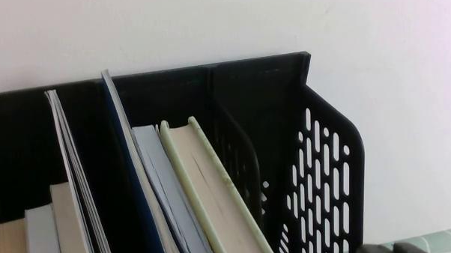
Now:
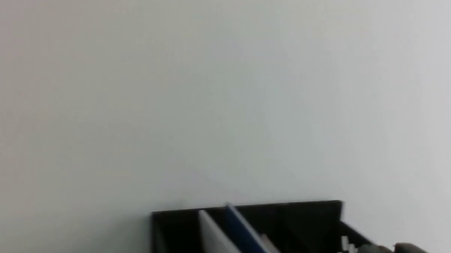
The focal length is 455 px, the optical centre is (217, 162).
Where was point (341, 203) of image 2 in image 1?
[304, 57]
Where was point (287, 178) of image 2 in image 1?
[216, 22]
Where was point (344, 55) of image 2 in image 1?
out of view
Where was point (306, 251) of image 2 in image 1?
[243, 141]
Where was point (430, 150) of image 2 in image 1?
out of view
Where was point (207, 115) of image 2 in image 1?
out of view
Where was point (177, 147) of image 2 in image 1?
out of view
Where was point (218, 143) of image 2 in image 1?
out of view
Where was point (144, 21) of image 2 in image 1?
out of view
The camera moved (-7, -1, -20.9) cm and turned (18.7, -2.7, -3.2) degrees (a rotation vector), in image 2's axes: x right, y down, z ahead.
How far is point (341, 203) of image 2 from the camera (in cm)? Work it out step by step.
Match in image 1: (304, 57)
Lens distortion: small
Without the rotation = (304, 57) rotated by (-18.7, 2.7, 3.2) degrees = (326, 213)
Parallax in x = 326 - 341 = -15 px
Pixels from centre = 326 - 217 = 109 px
Depth = (focal length * move right - pixels from centre * move ahead) / parallax = (455 * (-7) - 109 * (-20.9)) / (-15) = (-3185 - (-2278.1)) / (-15) = -906.9 / (-15) = 60.5 cm
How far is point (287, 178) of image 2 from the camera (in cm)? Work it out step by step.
Match in image 1: (216, 22)
Lens distortion: small
Without the rotation = (216, 22) rotated by (-18.7, 2.7, 3.2) degrees = (241, 175)
Parallax in x = 241 - 287 = -46 px
Pixels from centre = 241 - 217 = 24 px
Depth = (focal length * move right - pixels from centre * move ahead) / parallax = (455 * (-7) - 24 * (-20.9)) / (-46) = (-3185 - (-501.6)) / (-46) = -2683.4 / (-46) = 58.3 cm
